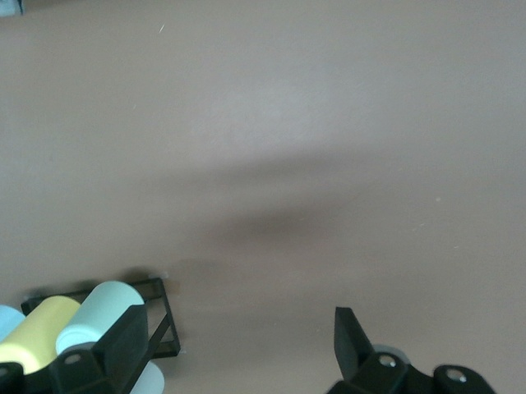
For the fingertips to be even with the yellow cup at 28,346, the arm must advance 168 mm.
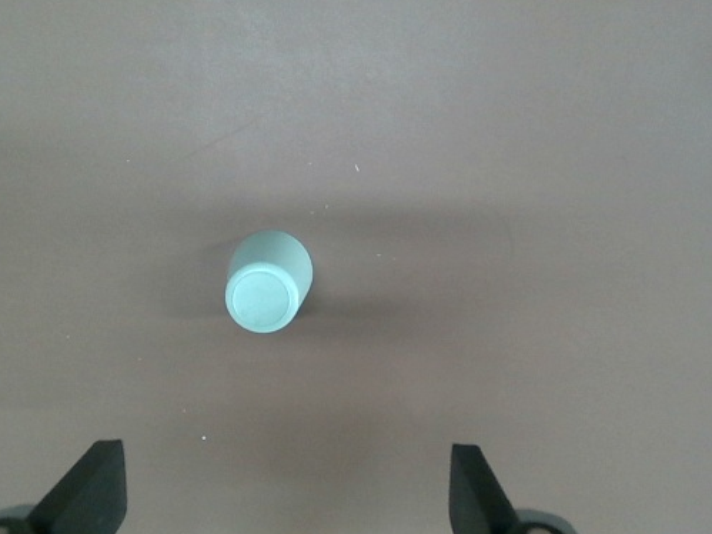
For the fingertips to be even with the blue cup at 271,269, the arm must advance 253 mm.
